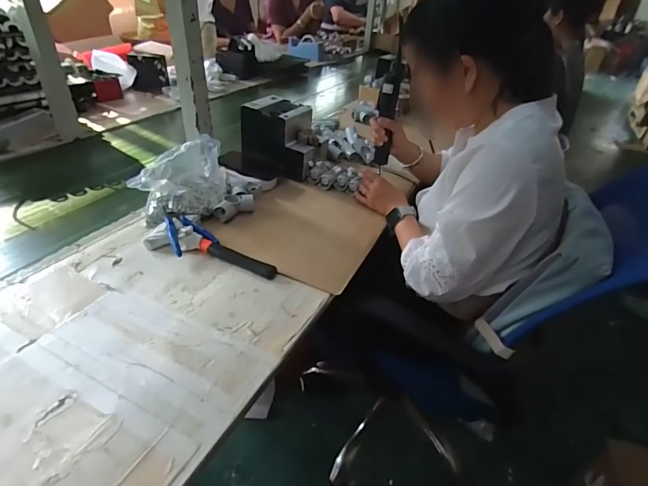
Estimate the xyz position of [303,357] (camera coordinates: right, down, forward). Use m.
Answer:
(-0.067, 0.398, 1.340)

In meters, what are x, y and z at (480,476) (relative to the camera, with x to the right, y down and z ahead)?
(0.446, 0.663, 1.063)

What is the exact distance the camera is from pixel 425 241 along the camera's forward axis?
0.717 meters

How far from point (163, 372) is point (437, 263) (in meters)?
0.444

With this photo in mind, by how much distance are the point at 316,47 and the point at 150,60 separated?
3.256 ft

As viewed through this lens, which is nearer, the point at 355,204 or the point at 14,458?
the point at 14,458

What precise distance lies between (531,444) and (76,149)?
5.227ft

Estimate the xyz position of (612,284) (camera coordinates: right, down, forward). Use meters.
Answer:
(0.432, 0.062, 0.545)

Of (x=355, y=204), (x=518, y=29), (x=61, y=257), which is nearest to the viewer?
(x=518, y=29)

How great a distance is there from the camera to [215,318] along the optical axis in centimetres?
58.9

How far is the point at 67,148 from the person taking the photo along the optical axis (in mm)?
1070

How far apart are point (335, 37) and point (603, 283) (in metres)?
2.430

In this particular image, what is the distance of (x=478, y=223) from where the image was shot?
1.916 ft

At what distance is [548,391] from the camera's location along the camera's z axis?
3.906 feet

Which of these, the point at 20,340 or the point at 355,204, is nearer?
the point at 20,340

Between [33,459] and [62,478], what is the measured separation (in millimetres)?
41

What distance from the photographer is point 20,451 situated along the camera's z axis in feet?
1.401

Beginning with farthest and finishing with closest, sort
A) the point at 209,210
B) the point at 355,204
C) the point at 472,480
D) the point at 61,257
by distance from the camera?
the point at 472,480
the point at 355,204
the point at 209,210
the point at 61,257

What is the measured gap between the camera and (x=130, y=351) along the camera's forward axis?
0.536 metres

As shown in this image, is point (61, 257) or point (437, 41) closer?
point (437, 41)

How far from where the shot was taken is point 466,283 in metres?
0.639

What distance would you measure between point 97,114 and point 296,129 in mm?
695

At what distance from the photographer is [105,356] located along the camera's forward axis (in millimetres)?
527
